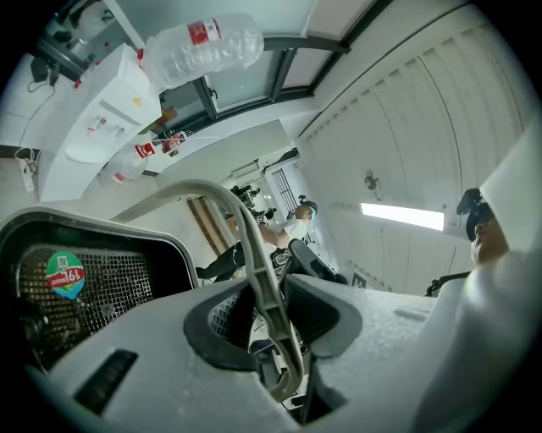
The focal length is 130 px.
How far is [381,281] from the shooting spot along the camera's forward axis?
230.3 cm

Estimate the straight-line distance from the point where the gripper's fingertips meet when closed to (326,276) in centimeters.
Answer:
15.9

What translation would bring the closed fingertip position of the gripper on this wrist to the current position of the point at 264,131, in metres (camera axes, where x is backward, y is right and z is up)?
(-1.437, -0.096, 1.150)

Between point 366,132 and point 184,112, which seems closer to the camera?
point 184,112

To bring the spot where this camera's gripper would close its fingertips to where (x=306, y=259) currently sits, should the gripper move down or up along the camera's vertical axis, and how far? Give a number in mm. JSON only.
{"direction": "down", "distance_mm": 38}

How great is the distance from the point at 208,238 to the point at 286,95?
272.5 cm

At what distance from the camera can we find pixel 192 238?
176.9cm

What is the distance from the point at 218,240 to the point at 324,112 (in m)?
3.06

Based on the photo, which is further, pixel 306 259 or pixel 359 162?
pixel 359 162

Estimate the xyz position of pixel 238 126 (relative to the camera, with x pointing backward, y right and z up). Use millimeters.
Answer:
(-1472, -432, 1144)

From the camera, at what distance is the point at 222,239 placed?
2.60 metres

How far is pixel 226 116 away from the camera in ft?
4.58

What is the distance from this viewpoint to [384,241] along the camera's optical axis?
193.9cm

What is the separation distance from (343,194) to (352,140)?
1.24 metres

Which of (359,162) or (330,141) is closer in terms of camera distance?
(359,162)

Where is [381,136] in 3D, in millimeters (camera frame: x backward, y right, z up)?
(-1258, 1497, 1042)

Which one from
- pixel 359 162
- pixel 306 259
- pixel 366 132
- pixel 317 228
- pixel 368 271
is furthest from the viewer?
pixel 317 228

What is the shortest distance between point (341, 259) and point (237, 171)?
4.05 metres

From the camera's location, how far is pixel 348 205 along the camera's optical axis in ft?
8.73

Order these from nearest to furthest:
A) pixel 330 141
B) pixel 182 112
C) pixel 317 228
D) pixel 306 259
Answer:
pixel 306 259, pixel 182 112, pixel 330 141, pixel 317 228

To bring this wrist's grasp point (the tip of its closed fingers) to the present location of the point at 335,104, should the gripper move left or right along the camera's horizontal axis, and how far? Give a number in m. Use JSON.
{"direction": "right", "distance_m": 0.971}

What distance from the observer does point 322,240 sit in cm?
402.3

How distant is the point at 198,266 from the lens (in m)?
1.57

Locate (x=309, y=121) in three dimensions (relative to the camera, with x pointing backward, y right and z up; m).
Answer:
(-2.108, 0.740, 1.776)

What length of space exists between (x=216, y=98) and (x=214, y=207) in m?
2.12

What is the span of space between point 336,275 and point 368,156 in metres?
2.23

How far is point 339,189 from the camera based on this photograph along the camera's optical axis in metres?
2.74
